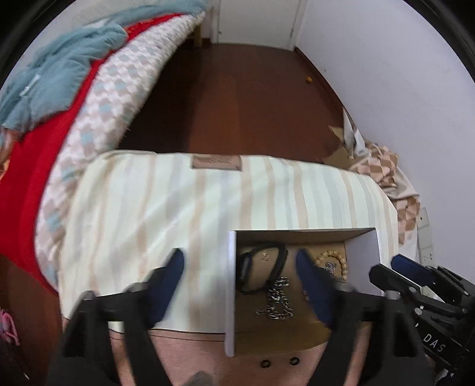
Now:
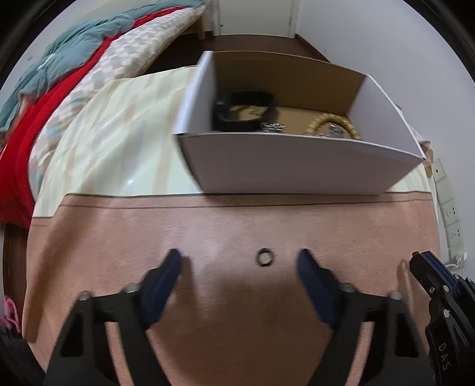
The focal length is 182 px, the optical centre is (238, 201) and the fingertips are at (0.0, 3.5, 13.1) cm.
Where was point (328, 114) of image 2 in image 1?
[328, 251]
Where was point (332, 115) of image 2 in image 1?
[331, 251]
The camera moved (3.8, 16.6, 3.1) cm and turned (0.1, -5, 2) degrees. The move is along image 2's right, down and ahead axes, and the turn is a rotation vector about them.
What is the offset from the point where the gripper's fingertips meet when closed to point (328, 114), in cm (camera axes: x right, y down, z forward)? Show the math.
Same point in image 1: (328, 251)
Lens distortion: too large to triangulate
Depth by eye: about 17.9 cm
Right of the camera: about 10.6 cm
Down from the camera: about -10.3 cm
Offset = (right, down, depth) - fingertips = (10.6, -10.3, 17.9) - (0.0, 3.5, 13.1) = (10.6, -13.8, 4.8) cm
Between the fingers? no
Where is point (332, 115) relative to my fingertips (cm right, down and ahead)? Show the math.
Same point in image 1: (331, 251)
Lens distortion: too large to triangulate
Depth by eye: about 17.9 cm
Right of the camera: about 11.3 cm
Down from the camera: about -10.3 cm
Offset = (right, down, depth) - fingertips = (11.3, -10.3, 17.9) - (0.0, 3.5, 13.1) = (11.3, -13.8, 4.8) cm
Between the fingers? no
